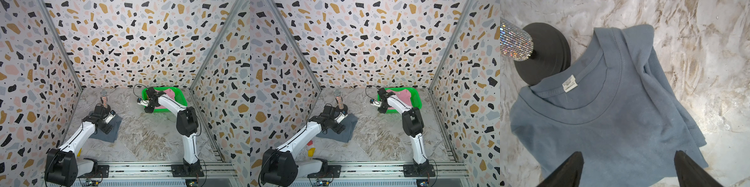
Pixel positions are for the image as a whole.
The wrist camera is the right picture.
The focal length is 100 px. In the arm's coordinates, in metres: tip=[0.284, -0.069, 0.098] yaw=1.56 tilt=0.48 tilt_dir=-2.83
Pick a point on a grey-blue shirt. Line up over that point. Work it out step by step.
Grey-blue shirt: pixel (611, 121)
Going straight down, the gripper lands at: (637, 129)
Gap right in the picture: about -0.042 m
Gap up in the picture: about 0.011 m
Picture right, in the arm's axes = (cos(yaw), sin(yaw)) = (cos(1.56), sin(1.56)) = (0.011, 1.000)
Picture up, in the arm's axes = (-sin(yaw), cos(yaw)) = (-1.000, 0.011)
Move = gap right * picture right + gap up * picture up = -0.042 * (0.011, 1.000) + 0.011 * (-1.000, 0.011) = (-0.011, -0.042) m
Target = tip + move = (0.284, -0.069) + (-0.011, -0.042) = (0.273, -0.111) m
Length of the move = sqrt((-0.011)^2 + (-0.042)^2) = 0.043 m
Already lined up (within 0.02 m)? 0.043 >= 0.02, so no
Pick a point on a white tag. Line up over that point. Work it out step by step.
White tag: pixel (569, 82)
Going straight down, the gripper lands at: (637, 129)
Gap right in the picture: about -0.112 m
Gap up in the picture: about 0.070 m
Picture right, in the arm's axes = (cos(yaw), sin(yaw)) = (cos(1.56), sin(1.56)) = (0.011, 1.000)
Picture up, in the arm's axes = (-sin(yaw), cos(yaw)) = (-1.000, 0.011)
Move = gap right * picture right + gap up * picture up = -0.112 * (0.011, 1.000) + 0.070 * (-1.000, 0.011) = (-0.071, -0.111) m
Target = tip + move = (0.284, -0.069) + (-0.071, -0.111) = (0.213, -0.180) m
Length of the move = sqrt((-0.071)^2 + (-0.111)^2) = 0.132 m
Already lined up (within 0.02 m)? 0.132 >= 0.02, so no
